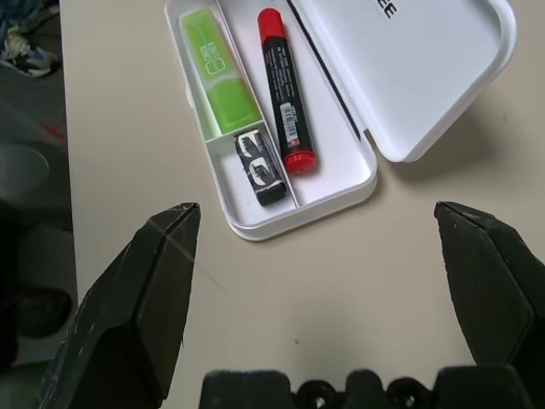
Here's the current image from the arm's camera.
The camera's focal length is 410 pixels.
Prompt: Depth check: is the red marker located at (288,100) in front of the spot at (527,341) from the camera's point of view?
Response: No.

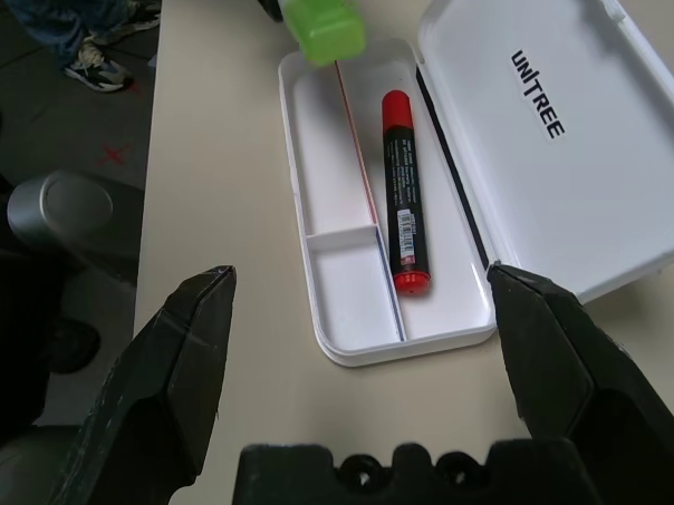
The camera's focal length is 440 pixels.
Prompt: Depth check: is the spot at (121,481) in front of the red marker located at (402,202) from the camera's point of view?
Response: Yes.

